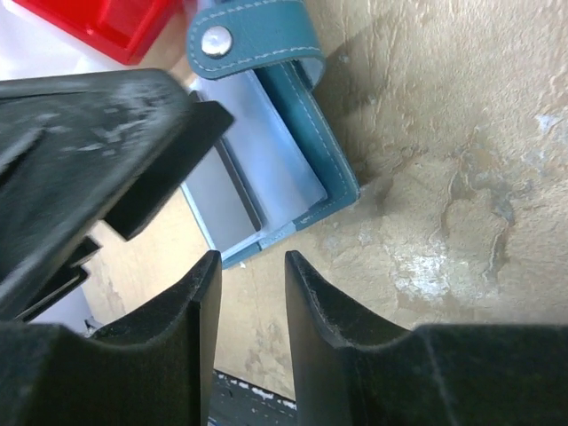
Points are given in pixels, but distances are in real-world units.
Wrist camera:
1. Let me check the distance from the spot at (98, 319) to the spot at (510, 123). A rough figure will do.
0.70 metres.
2. Could you estimate how much farther the spot at (162, 46) is from the camera than the spot at (441, 308)? A rough figure will do.
0.08 metres.
3. Along the viewing direction, how far away is the spot at (98, 319)? A rough figure will do.
0.66 metres.
4. Give me the range from the camera to the spot at (280, 331). A rough figure will do.
0.24 metres.
5. How far from the camera would you say the spot at (442, 266) is? A rough figure will do.
0.15 metres.
6. Find the distance between the spot at (379, 326) and the camera. A rough figure will do.
0.08 metres.
7. Tell me how far it is between the spot at (441, 308) and the spot at (379, 326). A rough figure will do.
0.09 metres.
